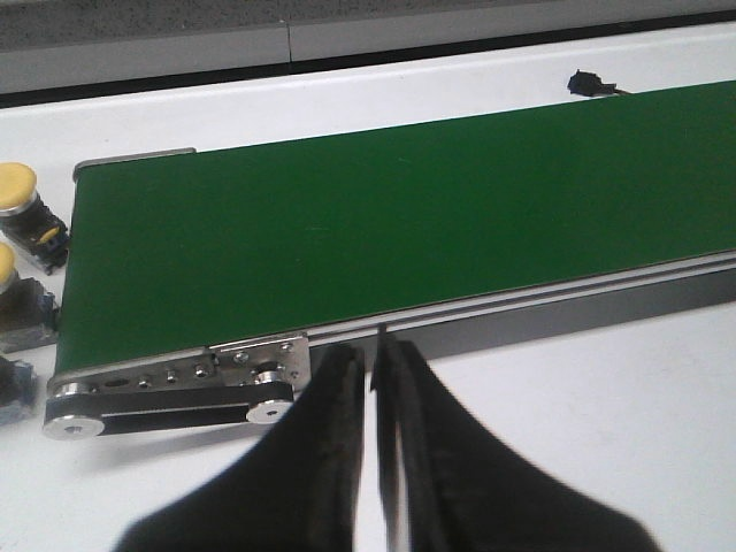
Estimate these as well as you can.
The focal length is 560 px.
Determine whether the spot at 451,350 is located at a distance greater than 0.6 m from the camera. No.
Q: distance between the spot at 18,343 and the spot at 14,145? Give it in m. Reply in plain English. The 3D distance between the spot at 18,343 and the spot at 14,145 comes to 0.203 m.
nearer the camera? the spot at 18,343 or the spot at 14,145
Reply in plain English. The spot at 18,343 and the spot at 14,145 differ in depth, and the closer of them is the spot at 18,343.
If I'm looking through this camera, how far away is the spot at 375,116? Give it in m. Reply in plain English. From the viewpoint of this photo, the spot at 375,116 is 0.520 m away.
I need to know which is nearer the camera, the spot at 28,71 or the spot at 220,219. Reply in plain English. The nearer to the camera, of the spot at 28,71 and the spot at 220,219, is the spot at 220,219.
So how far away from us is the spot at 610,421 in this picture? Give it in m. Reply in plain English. From the look of it, the spot at 610,421 is 0.350 m from the camera.
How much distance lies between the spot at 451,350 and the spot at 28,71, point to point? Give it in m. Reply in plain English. The spot at 28,71 lies at a distance from the spot at 451,350 of about 0.436 m.
